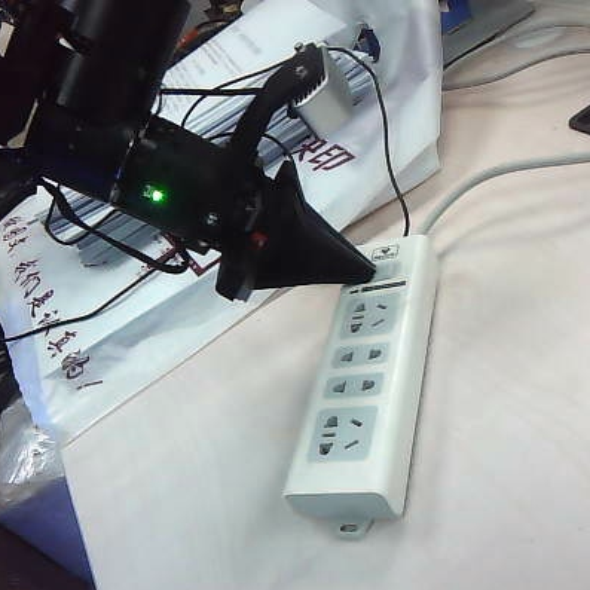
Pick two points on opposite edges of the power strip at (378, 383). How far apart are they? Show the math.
Real size ≈ 6.0 cm
Edge pixels: (319, 369), (420, 394)
Apparent size = sqrt((420 - 319)^2 + (394 - 369)^2) = 104 px
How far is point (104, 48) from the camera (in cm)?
33.3
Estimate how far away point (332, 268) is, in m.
0.416
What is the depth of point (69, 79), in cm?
33.5
